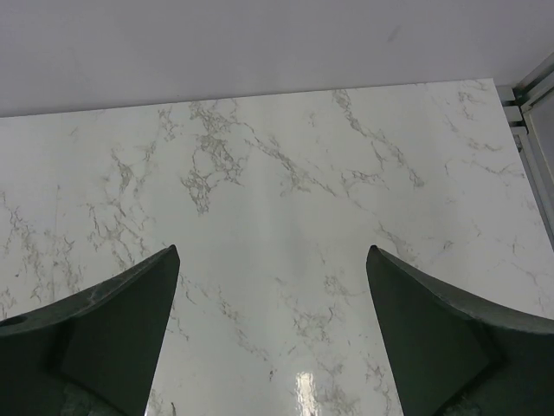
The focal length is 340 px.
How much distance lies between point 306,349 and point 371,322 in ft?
0.225

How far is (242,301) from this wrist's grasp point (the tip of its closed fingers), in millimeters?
197

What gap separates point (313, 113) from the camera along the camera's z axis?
0.394m

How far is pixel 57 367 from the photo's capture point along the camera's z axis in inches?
2.69

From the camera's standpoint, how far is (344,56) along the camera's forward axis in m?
0.356

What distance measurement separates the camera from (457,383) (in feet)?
0.251

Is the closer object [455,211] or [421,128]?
[455,211]

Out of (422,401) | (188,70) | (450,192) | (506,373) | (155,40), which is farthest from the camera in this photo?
(450,192)

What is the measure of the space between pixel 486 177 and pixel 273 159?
0.242 m

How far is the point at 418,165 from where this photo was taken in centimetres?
37.9

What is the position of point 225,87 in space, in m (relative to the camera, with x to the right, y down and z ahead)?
(-0.056, -0.137, 0.380)

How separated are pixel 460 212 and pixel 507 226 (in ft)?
0.174

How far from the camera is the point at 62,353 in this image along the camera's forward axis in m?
0.070

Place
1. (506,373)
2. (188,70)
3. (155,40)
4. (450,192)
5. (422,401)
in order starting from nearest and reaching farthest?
(506,373) → (422,401) → (155,40) → (188,70) → (450,192)

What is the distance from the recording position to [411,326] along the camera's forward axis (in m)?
0.102

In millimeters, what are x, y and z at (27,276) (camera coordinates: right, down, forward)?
(-245, 67, 330)

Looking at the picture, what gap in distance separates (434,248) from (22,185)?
0.442m

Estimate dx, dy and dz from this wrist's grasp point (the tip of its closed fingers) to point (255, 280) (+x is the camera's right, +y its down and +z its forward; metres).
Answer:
(-0.018, 0.050, 0.188)

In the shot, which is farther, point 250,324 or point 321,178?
point 321,178

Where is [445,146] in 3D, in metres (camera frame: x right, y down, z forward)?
(0.196, -0.072, 0.388)

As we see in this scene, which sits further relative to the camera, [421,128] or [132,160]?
[421,128]

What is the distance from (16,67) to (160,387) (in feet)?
1.079

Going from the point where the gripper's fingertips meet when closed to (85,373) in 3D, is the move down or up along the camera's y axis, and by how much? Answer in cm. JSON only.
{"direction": "down", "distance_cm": 1.8}

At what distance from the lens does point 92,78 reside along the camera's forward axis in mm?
343

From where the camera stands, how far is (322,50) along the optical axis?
34.4 cm

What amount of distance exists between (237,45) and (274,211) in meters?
0.167

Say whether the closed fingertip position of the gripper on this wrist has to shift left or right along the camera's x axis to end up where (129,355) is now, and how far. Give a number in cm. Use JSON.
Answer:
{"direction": "left", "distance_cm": 4.2}
